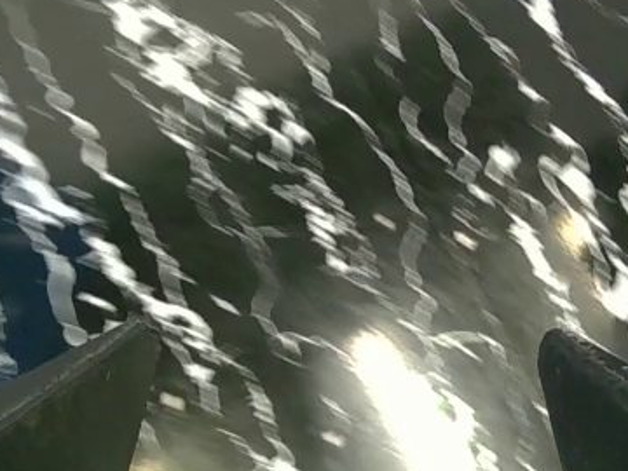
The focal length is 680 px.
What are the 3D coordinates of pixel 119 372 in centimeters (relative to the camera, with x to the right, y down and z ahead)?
(-3.7, 2.6, 13.2)

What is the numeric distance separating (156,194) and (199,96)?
0.205 feet

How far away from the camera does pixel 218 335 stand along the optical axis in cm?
37.8

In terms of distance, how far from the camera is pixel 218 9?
410 millimetres

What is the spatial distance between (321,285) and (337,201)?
4.9 centimetres

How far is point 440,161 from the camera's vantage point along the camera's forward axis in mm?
403

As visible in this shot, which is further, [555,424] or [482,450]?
[482,450]

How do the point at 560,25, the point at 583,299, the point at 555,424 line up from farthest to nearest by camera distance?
1. the point at 560,25
2. the point at 583,299
3. the point at 555,424

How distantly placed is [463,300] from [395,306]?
0.132 ft

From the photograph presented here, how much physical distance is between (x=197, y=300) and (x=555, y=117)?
0.791ft

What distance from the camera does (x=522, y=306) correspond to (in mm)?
391

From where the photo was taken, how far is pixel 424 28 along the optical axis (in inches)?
16.40

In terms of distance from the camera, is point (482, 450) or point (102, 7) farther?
point (102, 7)

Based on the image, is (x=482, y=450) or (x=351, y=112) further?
(x=351, y=112)

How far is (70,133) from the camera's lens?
392 mm

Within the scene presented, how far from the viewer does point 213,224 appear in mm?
388

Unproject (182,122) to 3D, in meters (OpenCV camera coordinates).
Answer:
(-0.075, -0.064, 0.397)

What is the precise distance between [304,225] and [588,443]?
0.283 meters

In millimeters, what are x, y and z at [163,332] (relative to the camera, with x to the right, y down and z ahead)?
(-82, 53, 376)

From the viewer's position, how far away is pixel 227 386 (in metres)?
0.374

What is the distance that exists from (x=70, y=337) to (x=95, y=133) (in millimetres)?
115

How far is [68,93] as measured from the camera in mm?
395

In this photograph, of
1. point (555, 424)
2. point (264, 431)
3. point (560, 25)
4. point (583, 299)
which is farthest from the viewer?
point (560, 25)
